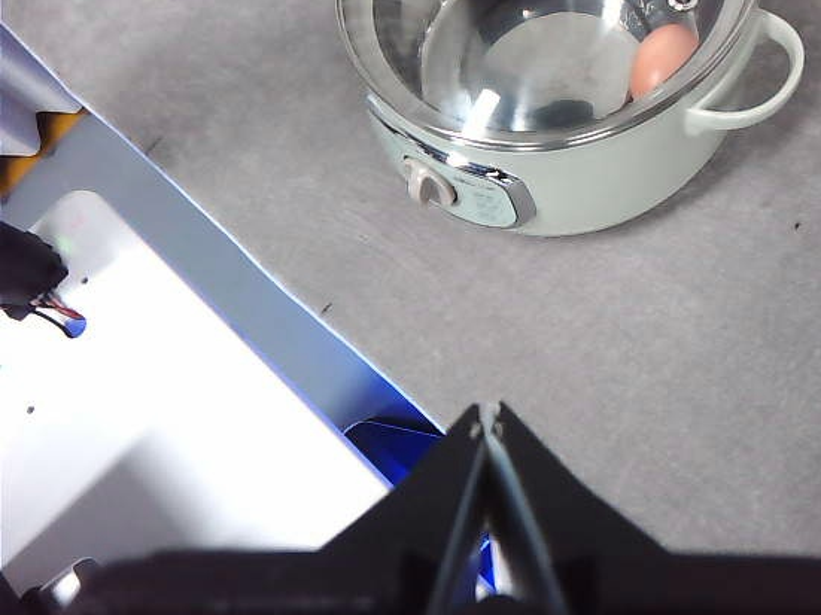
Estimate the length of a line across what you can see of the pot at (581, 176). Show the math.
Actual span ≈ 23.0 cm
Edge pixels: (365, 86), (797, 86)
Apparent span = 797 − 365 = 432 px
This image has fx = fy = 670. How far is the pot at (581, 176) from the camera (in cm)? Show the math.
Distance from the camera = focal length × actual span ÷ apparent span = 670 × 23.0 ÷ 432 = 35.7 cm
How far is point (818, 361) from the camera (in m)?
0.419
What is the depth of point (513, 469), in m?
0.100
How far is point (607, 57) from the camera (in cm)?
48.0
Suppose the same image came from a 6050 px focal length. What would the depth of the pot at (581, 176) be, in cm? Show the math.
Distance from the camera = focal length × actual span ÷ apparent span = 6050 × 23.0 ÷ 432 = 322.1 cm
